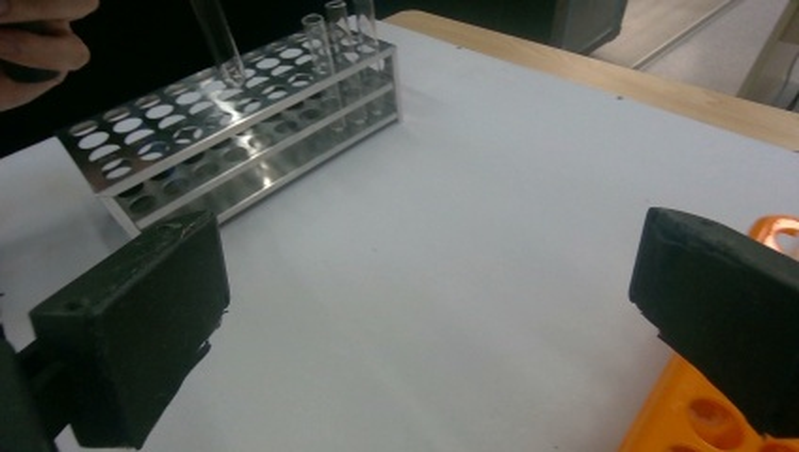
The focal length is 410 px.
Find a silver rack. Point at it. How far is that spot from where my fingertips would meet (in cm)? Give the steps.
Where the fingertips would meet: pixel (431, 249), depth ≈ 11.2 cm
Silver rack: pixel (204, 145), depth ≈ 26.9 cm
Forward = object depth − fingertip depth = 26.9 − 11.2 = 15.7 cm
Right of the fingertips ≈ -13.7 cm
Down from the fingertips ≈ -5.9 cm
Distance = √(forward² + right² + down²) = √(15.7² + (-13.7)² + (-5.9)²) = 21.7 cm
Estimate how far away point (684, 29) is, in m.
2.02
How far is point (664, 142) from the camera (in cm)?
33.5
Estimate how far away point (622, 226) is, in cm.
27.8
